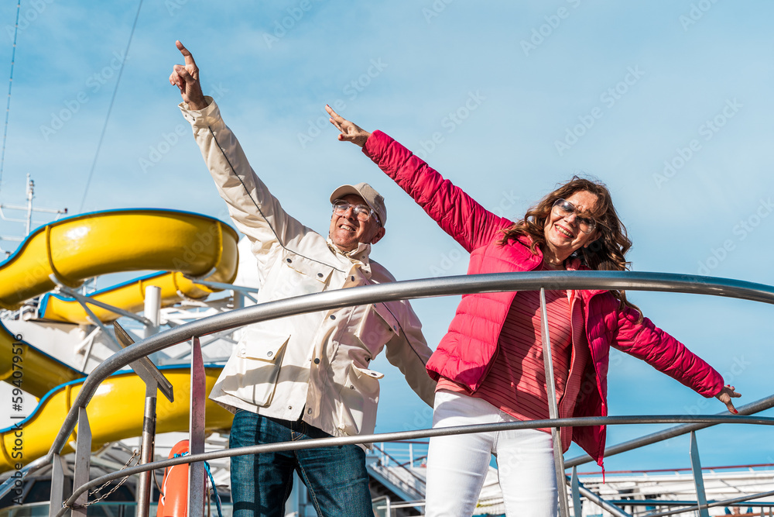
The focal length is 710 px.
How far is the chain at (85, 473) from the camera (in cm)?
235.5
